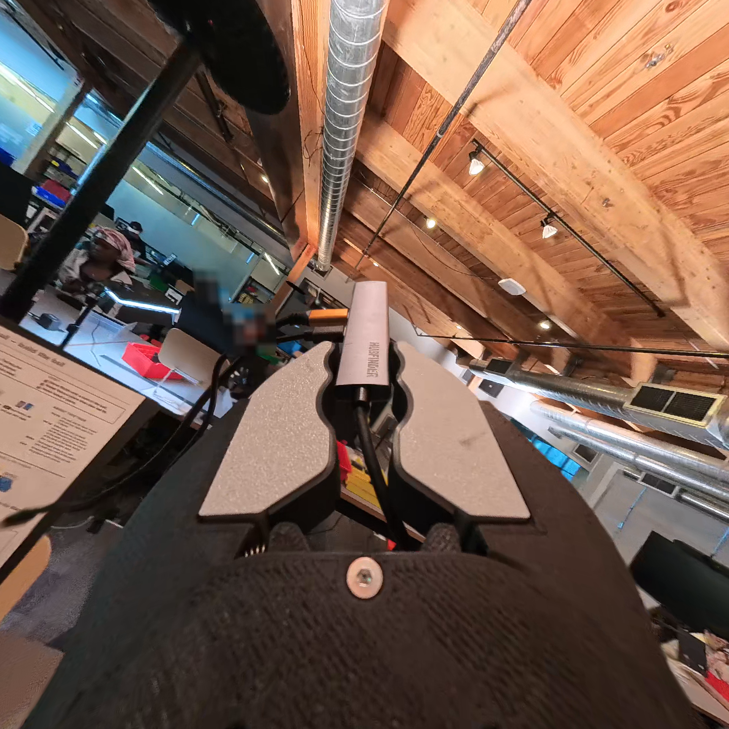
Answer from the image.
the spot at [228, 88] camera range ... 0.8 m
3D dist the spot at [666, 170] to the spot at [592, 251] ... 0.9 m
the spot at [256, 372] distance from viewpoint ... 2.0 m
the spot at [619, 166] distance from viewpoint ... 2.0 m
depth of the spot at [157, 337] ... 2.4 m
